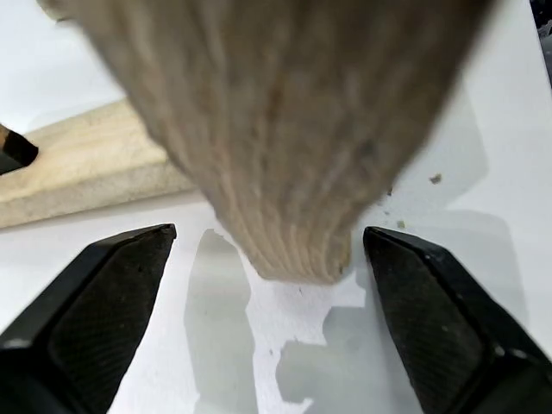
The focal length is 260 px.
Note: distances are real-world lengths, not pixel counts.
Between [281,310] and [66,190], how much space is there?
107mm

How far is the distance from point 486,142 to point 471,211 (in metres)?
0.031

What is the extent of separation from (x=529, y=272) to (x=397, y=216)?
4.5cm

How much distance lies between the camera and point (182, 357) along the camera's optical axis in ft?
0.348

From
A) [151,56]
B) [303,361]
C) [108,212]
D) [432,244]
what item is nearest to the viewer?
[151,56]

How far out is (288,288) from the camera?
4.20 inches

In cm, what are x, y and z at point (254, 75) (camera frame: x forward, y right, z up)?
(5.0, -0.4, 2.8)

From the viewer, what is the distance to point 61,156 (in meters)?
0.117

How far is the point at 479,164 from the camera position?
0.103 m

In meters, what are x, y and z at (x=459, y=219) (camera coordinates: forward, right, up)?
(0.098, 0.068, 0.000)

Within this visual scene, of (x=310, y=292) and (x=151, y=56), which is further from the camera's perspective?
(x=310, y=292)

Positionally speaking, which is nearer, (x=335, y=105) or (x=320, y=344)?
(x=335, y=105)

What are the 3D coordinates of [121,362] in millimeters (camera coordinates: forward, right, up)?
(68, -40, -37)

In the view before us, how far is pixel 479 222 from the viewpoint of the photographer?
0.096 m

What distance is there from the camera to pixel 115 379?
0.214 ft

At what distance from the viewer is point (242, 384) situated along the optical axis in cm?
9.8

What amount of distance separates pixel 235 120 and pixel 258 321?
80mm

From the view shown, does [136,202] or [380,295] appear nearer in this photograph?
[380,295]

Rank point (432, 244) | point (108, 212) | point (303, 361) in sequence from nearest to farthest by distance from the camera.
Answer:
point (432, 244), point (303, 361), point (108, 212)

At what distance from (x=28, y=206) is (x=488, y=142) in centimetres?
20.8

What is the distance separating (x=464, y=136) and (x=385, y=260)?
0.069 metres

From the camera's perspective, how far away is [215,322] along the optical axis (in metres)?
0.108

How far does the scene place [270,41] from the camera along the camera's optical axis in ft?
0.148
